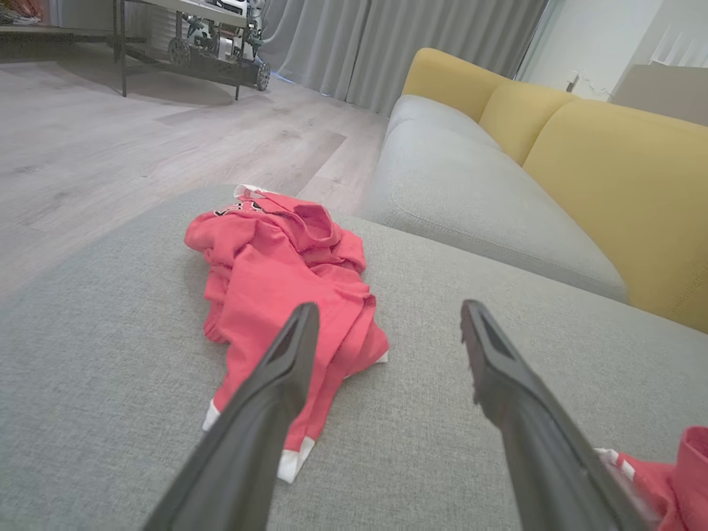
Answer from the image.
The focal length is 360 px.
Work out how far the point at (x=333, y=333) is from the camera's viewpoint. 0.22 meters
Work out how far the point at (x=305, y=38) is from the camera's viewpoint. 3.43 meters
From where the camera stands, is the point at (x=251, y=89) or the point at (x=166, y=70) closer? The point at (x=166, y=70)
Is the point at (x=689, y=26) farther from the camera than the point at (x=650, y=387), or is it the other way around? The point at (x=689, y=26)
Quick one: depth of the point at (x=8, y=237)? 0.82 meters
